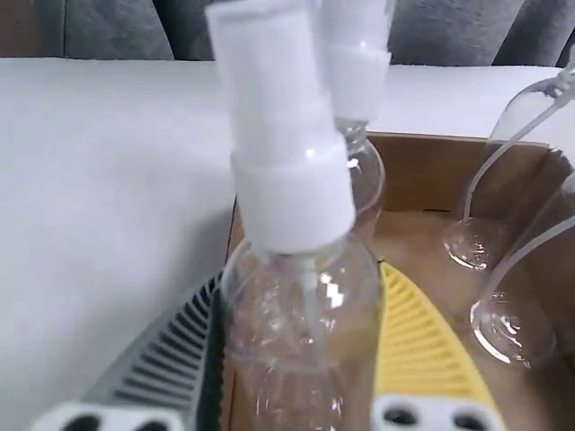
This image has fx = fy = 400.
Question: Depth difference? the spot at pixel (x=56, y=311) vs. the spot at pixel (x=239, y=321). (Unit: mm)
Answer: about 98 mm

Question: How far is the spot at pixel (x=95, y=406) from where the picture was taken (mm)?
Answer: about 77 mm

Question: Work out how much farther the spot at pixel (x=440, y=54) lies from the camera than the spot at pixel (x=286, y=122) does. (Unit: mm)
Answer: about 350 mm

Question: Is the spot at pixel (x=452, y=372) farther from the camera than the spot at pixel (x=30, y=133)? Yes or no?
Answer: no

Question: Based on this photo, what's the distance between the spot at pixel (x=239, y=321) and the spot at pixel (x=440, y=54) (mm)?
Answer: about 418 mm

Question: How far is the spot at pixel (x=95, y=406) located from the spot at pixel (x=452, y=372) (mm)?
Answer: about 73 mm

